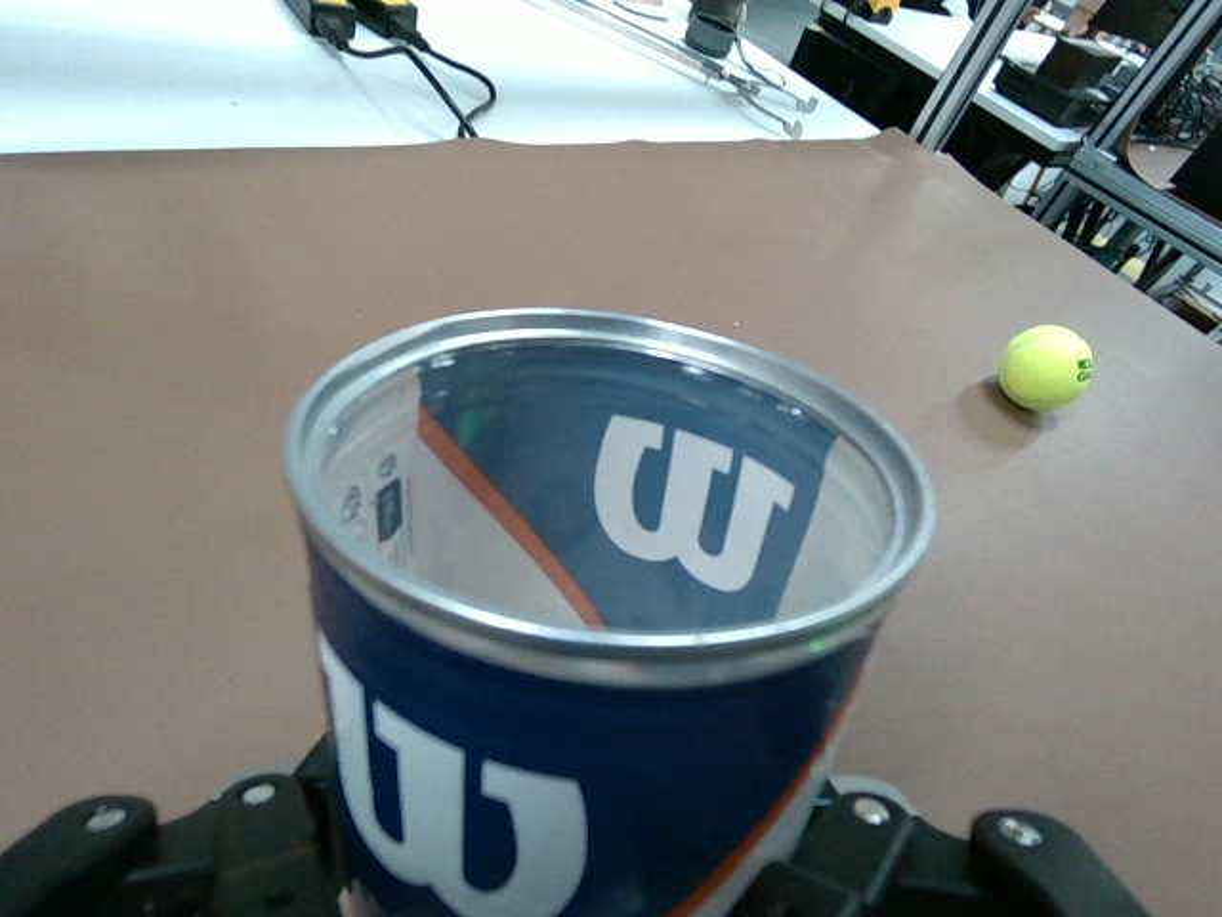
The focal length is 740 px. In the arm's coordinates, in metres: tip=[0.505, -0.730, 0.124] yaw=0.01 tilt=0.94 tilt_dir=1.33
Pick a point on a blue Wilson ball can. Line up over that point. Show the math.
Blue Wilson ball can: pixel (613, 545)
Spot straight below the gripper: (474, 909)
Error right in the picture: about -0.004 m
Error up in the picture: about 0.023 m
Picture right, in the arm's axes = (cos(yaw), sin(yaw)) = (cos(0.01), sin(0.01)) = (1.000, 0.010)
Picture up, in the arm's axes = (-sin(yaw), cos(yaw)) = (-0.010, 1.000)
Move = error right * picture right + error up * picture up = -0.004 * (1.000, 0.010) + 0.023 * (-0.010, 1.000) = (-0.004, 0.023) m
Target = tip + move = (0.505, -0.730) + (-0.004, 0.023) = (0.501, -0.707) m
Distance to move = sqrt((-0.004)^2 + 0.023^2) = 0.023 m
Lined up already (within 0.02 m)? 0.023 >= 0.02, so no
